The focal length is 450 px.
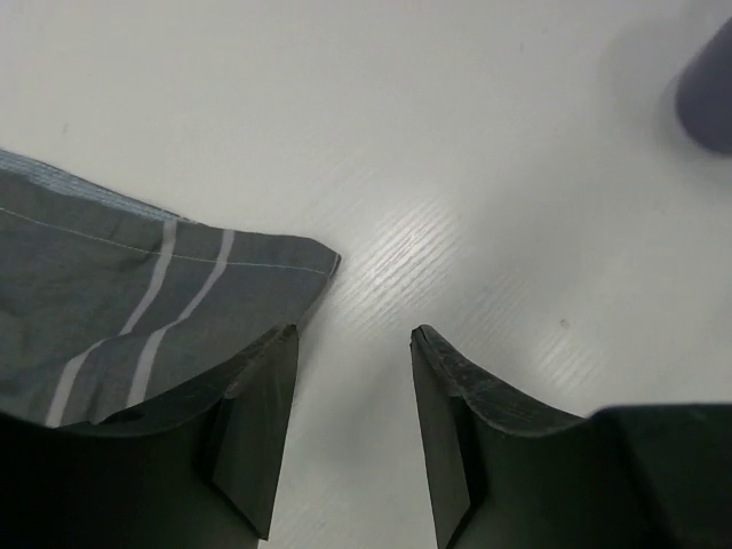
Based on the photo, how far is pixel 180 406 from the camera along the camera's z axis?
0.080 m

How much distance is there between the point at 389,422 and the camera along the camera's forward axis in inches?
8.99

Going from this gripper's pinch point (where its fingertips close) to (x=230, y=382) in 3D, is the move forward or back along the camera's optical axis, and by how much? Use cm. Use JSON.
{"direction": "back", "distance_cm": 5.6}

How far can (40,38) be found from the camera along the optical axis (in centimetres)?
26.5

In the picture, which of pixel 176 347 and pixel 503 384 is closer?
pixel 503 384

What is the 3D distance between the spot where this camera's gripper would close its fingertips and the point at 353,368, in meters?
0.088

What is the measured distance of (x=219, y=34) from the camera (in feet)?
0.883

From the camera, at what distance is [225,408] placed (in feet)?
0.271

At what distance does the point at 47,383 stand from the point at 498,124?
276 millimetres

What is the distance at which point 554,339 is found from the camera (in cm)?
24.0

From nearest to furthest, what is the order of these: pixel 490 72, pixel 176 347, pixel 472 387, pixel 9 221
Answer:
pixel 472 387 < pixel 176 347 < pixel 9 221 < pixel 490 72

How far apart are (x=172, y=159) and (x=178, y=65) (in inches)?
2.39

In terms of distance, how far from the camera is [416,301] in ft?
0.791

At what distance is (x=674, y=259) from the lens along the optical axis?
0.830 ft

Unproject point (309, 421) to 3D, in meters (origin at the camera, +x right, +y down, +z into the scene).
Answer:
(-0.031, 0.071, 0.227)

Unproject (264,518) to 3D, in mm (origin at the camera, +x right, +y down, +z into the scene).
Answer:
(-26, 60, 112)

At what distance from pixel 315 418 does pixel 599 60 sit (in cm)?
27.8

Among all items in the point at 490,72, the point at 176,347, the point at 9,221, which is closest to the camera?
the point at 176,347

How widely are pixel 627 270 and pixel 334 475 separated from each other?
194 millimetres

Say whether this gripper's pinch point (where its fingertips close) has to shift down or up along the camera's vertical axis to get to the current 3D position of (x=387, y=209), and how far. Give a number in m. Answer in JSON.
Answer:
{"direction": "up", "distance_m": 0.056}

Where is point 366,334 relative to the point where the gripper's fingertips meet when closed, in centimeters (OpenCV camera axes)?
(0.4, 1.2, 8.7)

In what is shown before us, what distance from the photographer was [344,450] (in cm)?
22.5

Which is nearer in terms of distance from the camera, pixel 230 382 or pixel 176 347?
pixel 230 382

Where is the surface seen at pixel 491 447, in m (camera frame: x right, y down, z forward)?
(0.015, 0.020, 0.055)

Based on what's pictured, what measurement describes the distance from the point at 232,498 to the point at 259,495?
2.2 cm

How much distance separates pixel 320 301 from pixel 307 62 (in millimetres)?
146

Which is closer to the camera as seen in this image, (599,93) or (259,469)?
(259,469)
